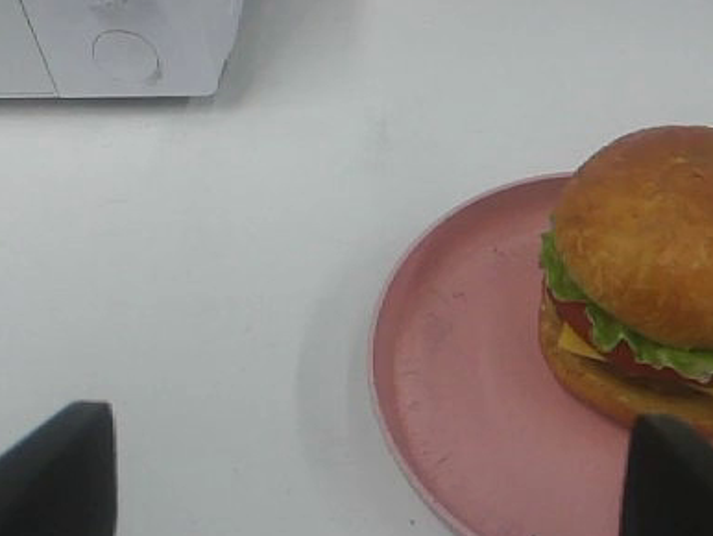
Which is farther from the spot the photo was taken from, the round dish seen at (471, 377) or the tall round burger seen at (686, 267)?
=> The round dish
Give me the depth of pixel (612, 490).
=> Approximately 36.4 cm
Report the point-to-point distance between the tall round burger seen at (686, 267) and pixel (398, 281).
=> Approximately 13.3 cm
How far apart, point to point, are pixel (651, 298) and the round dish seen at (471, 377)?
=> Approximately 9.9 cm
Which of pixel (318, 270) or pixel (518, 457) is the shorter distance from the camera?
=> Pixel (518, 457)
